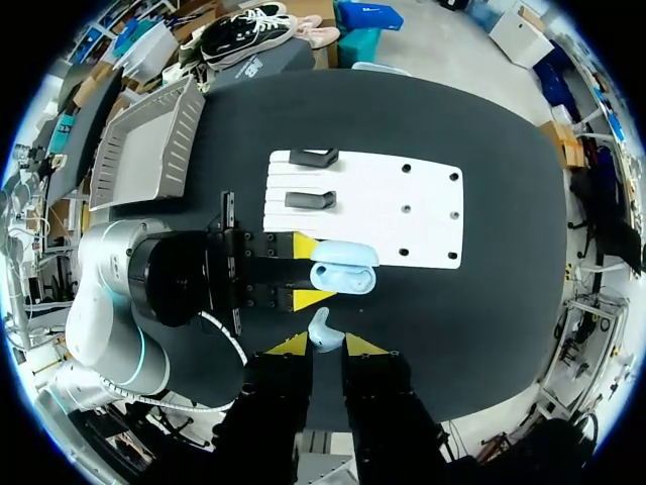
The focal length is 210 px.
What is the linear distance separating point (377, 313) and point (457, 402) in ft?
1.022

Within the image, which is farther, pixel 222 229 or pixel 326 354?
pixel 326 354

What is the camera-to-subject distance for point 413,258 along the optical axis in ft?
0.942

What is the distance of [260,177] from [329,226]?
0.434ft

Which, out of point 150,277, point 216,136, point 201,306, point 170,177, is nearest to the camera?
point 150,277

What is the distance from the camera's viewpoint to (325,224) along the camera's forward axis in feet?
0.959

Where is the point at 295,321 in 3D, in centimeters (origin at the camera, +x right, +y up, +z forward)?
(-5.0, -10.5, 31.5)

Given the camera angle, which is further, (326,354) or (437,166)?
(326,354)

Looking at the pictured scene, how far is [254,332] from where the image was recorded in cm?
32.2

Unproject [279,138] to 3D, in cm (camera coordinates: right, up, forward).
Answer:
(-7.6, 18.1, 29.5)

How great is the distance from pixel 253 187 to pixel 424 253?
27.3 centimetres

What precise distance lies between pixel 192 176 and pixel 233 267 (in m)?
0.264

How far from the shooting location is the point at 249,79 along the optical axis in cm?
29.1

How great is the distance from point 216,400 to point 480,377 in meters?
0.576

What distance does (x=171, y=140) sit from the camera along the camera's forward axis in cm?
24.1

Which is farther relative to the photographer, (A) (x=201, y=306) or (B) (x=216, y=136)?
(B) (x=216, y=136)

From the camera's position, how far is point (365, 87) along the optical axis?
278 millimetres

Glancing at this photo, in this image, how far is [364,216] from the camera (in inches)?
11.32

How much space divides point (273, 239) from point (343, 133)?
222 millimetres

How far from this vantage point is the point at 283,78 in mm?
286

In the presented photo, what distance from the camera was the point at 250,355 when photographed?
1.070 ft

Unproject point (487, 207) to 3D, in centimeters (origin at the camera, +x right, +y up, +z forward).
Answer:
(26.8, 7.7, 27.8)

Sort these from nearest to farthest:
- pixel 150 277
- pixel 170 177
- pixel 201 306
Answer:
1. pixel 150 277
2. pixel 201 306
3. pixel 170 177
